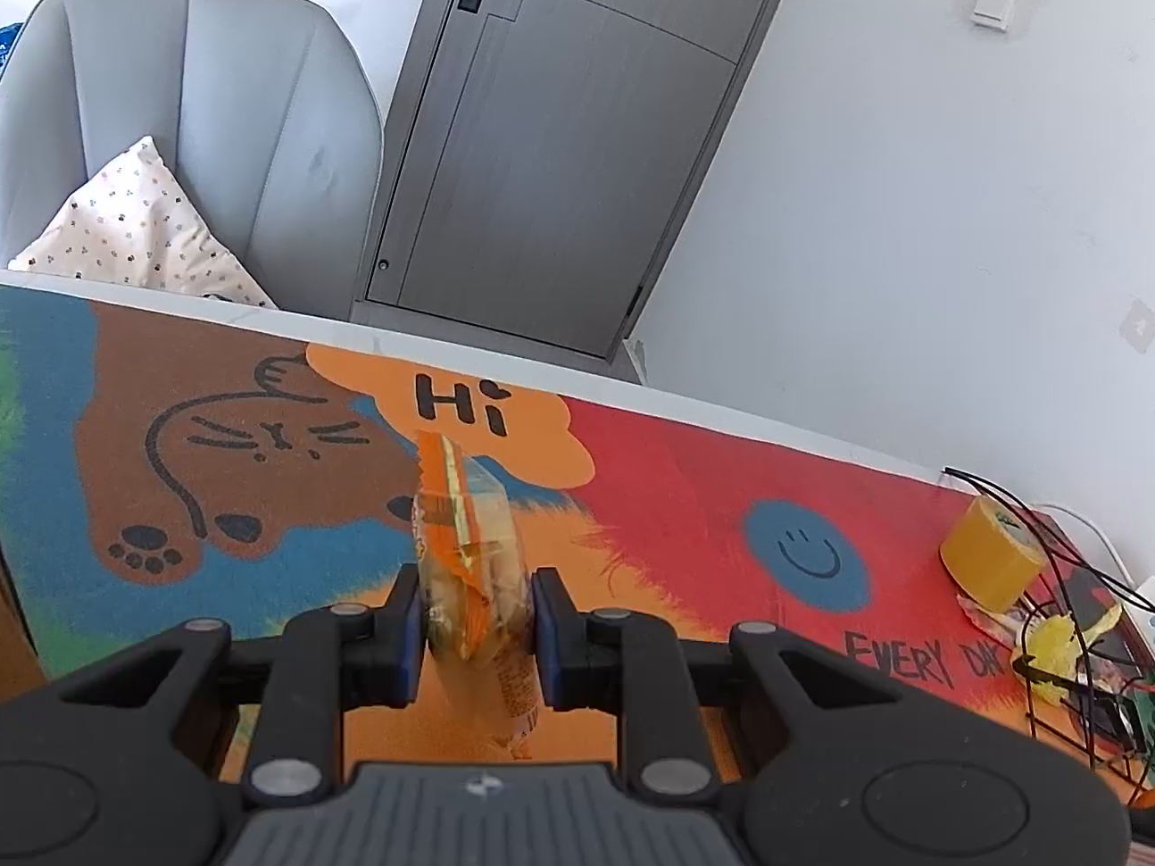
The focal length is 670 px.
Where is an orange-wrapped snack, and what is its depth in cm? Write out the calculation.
Position in the image: (467, 542)
Edges: (425, 601), (528, 586)
Span in the image = √((528 - 425)² + (601 - 586)²) = 104 px
Actual span ≈ 2.0 cm
Depth = focal length · actual span / span in the image = 670 · 2.0 / 104 = 12.9 cm
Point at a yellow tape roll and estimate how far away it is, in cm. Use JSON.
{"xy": [992, 553], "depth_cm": 33.1}
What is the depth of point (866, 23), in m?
0.990
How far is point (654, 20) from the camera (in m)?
1.360
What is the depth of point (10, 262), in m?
0.483
